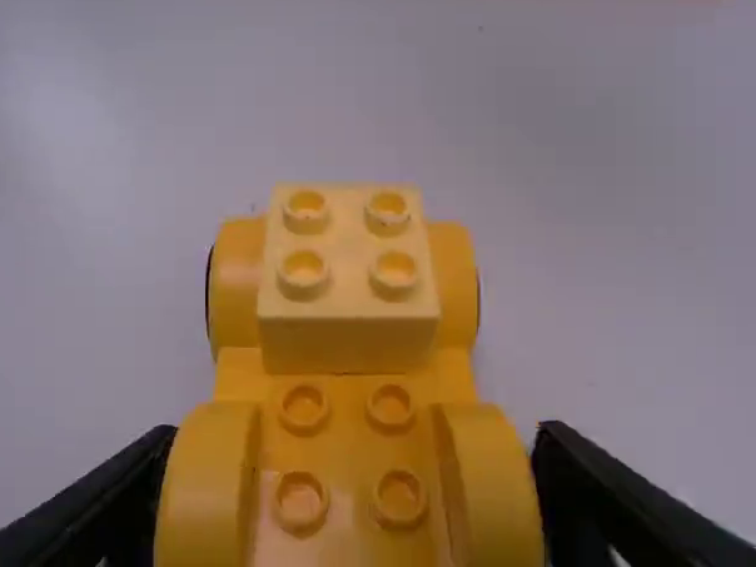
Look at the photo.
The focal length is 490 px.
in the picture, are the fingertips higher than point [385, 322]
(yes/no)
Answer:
No.
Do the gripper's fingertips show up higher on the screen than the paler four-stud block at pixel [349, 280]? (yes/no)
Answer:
No.
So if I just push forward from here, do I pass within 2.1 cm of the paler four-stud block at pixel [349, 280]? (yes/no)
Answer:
No.
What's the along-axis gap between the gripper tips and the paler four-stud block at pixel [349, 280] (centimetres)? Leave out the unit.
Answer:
1.1
